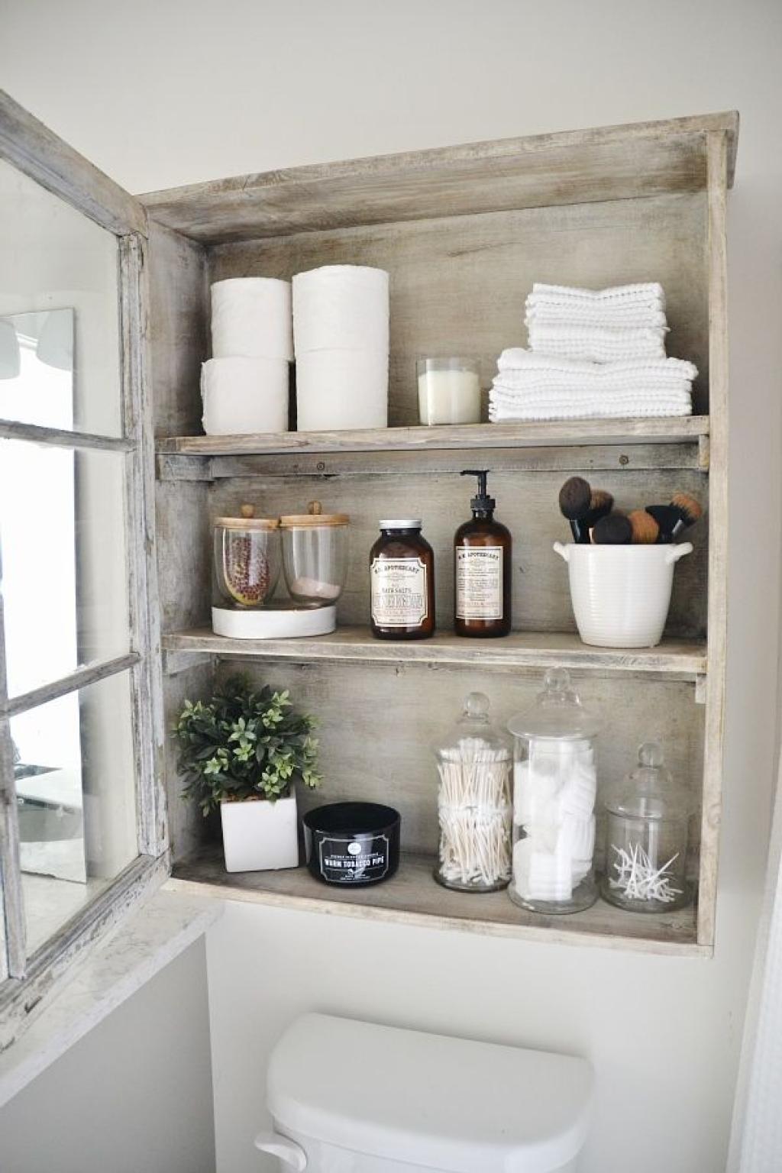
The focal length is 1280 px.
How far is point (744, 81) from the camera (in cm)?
151.6
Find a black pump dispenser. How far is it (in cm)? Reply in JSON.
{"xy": [482, 568], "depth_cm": 152.3}
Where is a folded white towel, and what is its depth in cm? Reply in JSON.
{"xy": [591, 369], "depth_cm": 143.3}
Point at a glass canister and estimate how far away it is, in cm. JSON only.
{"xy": [554, 800], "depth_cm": 150.2}
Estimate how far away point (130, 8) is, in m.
1.762
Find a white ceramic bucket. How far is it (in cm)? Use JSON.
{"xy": [620, 591], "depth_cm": 143.8}
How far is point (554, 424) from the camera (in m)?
1.423
